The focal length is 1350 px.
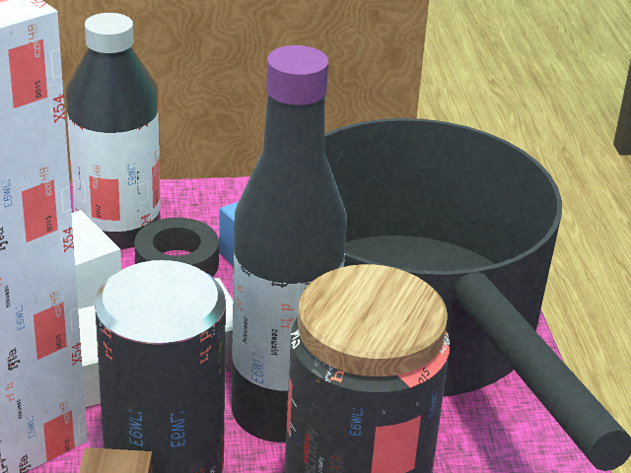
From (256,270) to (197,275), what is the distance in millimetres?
32

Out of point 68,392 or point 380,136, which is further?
point 380,136

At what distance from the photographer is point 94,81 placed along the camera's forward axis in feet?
2.803

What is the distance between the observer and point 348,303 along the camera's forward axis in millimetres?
653

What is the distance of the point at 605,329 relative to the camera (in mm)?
2201

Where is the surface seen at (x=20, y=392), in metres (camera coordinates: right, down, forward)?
(-0.155, 0.082, 0.713)

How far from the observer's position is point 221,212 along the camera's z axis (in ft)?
2.944

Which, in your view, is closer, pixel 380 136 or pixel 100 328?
pixel 100 328

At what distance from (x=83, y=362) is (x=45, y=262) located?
0.355ft

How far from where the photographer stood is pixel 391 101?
127.5cm

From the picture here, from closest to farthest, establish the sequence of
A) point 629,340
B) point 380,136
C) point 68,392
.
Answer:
point 68,392, point 380,136, point 629,340

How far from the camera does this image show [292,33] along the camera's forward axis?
1.219 m

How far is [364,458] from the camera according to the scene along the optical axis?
2.155 ft

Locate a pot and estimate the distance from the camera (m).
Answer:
(461, 224), 0.923 m

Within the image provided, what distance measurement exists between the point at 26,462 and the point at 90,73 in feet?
0.833

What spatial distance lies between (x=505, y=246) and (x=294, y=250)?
25.0 centimetres

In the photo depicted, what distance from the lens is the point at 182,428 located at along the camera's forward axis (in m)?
0.697

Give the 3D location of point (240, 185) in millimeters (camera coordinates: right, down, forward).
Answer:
(-55, -37, 989)
